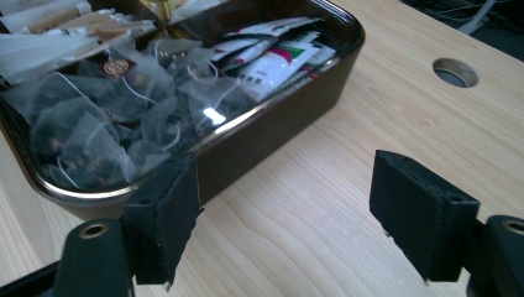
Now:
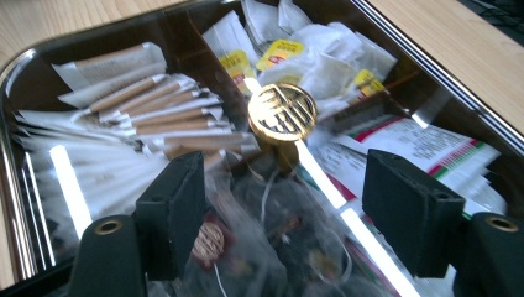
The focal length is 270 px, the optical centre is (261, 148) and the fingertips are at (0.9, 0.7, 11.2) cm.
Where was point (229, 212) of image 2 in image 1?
[132, 55]
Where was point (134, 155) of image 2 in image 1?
[61, 37]
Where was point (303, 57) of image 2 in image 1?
out of view
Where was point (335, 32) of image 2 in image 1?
out of view
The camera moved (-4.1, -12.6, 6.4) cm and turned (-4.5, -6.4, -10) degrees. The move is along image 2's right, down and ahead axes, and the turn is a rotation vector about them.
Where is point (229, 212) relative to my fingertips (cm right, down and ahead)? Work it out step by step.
Match in image 1: (132, 55)
Lens distortion: small
Without the rotation = (132, 55) rotated by (4.5, 6.4, 10) degrees = (183, 17)
Shift in y = 17 - 212 = -195 px
Pixels from centre = 17 - 148 = -131 px
Depth = (focal length · move down - pixels from centre · move ahead) / shift = (270 · (-12.6) - (-131) · 6.4) / (-195) = (-3402 - (-838.4)) / (-195) = -2563.6 / (-195) = 13.1 cm
Right of the camera = (x - centre x) · depth / focal length = (229 - 261) · 13.1 / 270 = -1.6 cm
Down from the camera = (y - centre y) · depth / focal length = (212 - 148) · 13.1 / 270 = 3.1 cm
Offset = (right, down, depth) - fingertips = (-1.6, 3.1, 13.1) - (0.9, 0.7, 11.2) = (-2.5, 2.4, 1.9) cm
Between the fingers? no
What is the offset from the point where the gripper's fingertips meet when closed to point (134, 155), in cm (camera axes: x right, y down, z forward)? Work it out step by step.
Match in image 1: (61, 37)
Lens distortion: small
Without the rotation = (61, 37) rotated by (4.5, 6.4, 10) degrees = (120, -10)
Shift in y = -10 - 155 = -165 px
Pixels from centre = -10 - 148 = -158 px
Depth = (focal length · move down - pixels from centre · move ahead) / shift = (270 · (-12.6) - (-158) · 6.4) / (-165) = (-3402 - (-1011.2)) / (-165) = -2390.8 / (-165) = 14.5 cm
Right of the camera = (x - centre x) · depth / focal length = (134 - 261) · 14.5 / 270 = -6.8 cm
Down from the camera = (y - centre y) · depth / focal length = (155 - 148) · 14.5 / 270 = 0.4 cm
Offset = (right, down, depth) - fingertips = (-6.8, 0.4, 14.5) - (0.9, 0.7, 11.2) = (-7.7, -0.3, 3.3) cm
Between the fingers? no
